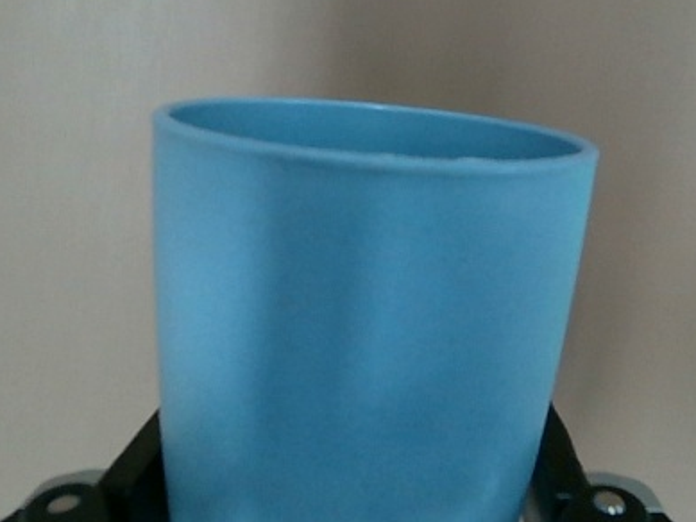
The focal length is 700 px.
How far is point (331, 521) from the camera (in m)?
0.12
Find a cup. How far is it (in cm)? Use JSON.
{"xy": [367, 263], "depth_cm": 10.6}
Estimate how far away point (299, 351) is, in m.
0.11
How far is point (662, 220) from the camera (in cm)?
46.8
